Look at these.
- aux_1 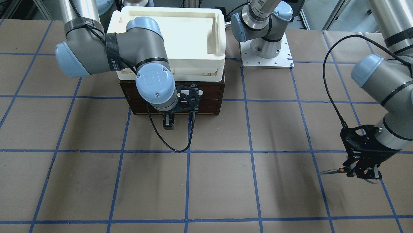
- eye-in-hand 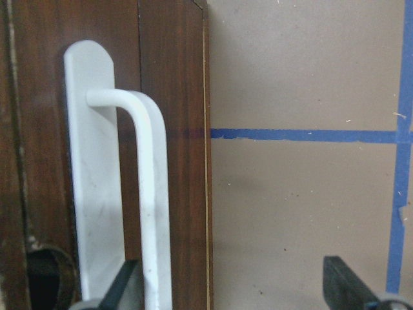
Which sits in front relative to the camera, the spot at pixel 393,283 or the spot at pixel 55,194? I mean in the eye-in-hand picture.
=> Closer: the spot at pixel 55,194
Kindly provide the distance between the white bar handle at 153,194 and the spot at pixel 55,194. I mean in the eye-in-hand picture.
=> I'd say 38 mm.
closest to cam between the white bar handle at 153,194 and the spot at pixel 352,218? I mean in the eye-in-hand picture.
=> Looks like the white bar handle at 153,194.
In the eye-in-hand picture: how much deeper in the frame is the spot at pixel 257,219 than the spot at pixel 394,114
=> 49 mm behind.
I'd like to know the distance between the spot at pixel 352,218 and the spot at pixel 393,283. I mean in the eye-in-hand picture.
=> Roughly 61 mm in a straight line.
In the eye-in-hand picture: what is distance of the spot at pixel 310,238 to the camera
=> About 265 mm from the camera.
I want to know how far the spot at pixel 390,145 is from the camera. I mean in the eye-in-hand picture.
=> Its depth is about 235 mm.
